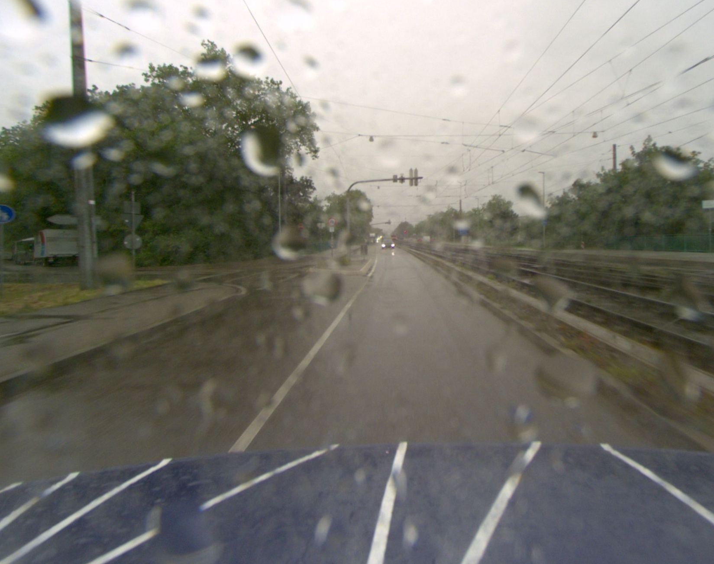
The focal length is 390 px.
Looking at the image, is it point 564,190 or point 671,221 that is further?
point 564,190

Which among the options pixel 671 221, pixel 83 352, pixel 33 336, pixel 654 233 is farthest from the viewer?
pixel 654 233

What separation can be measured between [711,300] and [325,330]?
816 centimetres

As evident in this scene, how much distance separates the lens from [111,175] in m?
34.4

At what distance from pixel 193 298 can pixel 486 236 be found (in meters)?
61.2

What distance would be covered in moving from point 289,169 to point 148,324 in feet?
114

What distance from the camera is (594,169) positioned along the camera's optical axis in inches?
1628

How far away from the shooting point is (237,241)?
3361 centimetres

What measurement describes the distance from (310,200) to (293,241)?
15.5 feet

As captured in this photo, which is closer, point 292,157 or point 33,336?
point 33,336

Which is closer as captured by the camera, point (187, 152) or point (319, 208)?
point (187, 152)

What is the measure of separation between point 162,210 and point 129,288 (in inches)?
956

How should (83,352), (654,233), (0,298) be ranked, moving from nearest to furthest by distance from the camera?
(83,352)
(0,298)
(654,233)

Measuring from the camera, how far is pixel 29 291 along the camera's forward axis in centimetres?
1766

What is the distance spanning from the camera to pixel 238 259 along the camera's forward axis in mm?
34204

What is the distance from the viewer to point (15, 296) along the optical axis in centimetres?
1512

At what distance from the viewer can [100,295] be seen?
13.5 meters

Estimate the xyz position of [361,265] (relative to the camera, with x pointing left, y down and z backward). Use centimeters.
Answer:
(-40, -105, -2292)

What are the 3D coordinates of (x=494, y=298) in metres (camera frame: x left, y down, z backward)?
(-3.36, 0.39, -9.26)

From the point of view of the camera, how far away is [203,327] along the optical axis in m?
8.48

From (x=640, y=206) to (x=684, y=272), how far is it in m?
26.0

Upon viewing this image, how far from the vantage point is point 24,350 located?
274 inches

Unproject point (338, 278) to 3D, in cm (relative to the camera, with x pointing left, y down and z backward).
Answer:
(68, -19, -1716)
